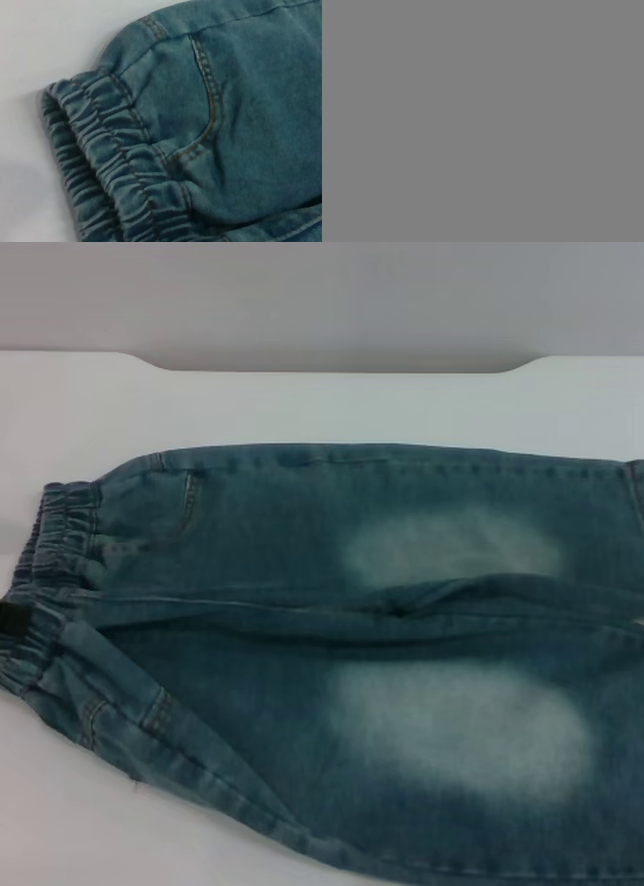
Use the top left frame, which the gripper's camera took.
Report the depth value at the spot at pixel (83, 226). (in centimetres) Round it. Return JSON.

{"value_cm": 25}

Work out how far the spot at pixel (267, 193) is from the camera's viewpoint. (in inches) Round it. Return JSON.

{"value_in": 12}

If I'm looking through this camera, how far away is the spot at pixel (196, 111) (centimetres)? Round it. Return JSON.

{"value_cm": 32}

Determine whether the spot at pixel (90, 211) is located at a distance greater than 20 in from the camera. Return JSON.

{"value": false}

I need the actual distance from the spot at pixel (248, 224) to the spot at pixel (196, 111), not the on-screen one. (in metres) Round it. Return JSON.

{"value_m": 0.09}

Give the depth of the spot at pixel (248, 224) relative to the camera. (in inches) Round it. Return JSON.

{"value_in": 11}

